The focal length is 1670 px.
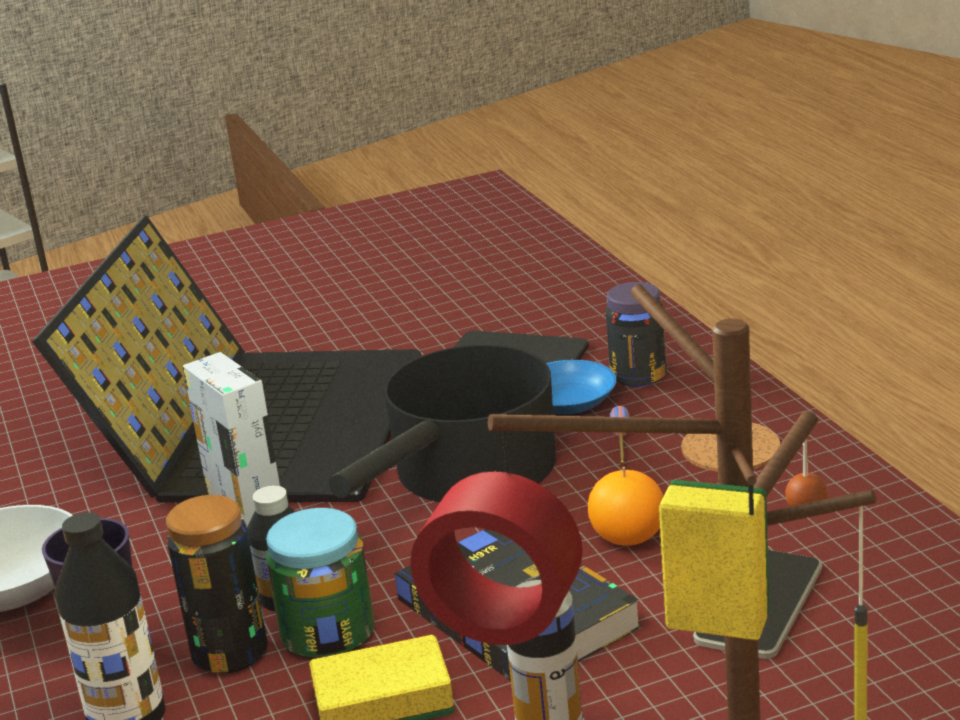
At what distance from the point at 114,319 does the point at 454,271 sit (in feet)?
1.797

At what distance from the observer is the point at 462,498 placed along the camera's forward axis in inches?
41.26

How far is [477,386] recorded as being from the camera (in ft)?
5.833

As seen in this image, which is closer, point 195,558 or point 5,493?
point 195,558

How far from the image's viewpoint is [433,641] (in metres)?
1.395

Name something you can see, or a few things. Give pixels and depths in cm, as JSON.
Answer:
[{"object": "pot", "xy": [459, 442], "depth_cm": 162.1}, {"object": "bottle", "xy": [106, 627], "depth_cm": 132.4}]

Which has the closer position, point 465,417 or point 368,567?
point 368,567

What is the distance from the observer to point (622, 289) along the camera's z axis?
1831 mm

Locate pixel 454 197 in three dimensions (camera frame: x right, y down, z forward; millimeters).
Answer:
(-37, -238, 2439)

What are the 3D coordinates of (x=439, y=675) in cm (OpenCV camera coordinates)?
(-3.3, 25.6, 135.2)

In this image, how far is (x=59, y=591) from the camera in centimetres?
132.6

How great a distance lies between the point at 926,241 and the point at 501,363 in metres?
2.464

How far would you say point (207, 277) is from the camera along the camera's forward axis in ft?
7.396

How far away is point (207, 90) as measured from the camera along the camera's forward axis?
4644mm

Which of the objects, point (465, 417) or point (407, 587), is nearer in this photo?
point (407, 587)

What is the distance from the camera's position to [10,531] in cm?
164.5

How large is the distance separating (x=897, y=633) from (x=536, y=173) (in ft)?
11.010

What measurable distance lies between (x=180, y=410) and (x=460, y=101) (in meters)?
3.507
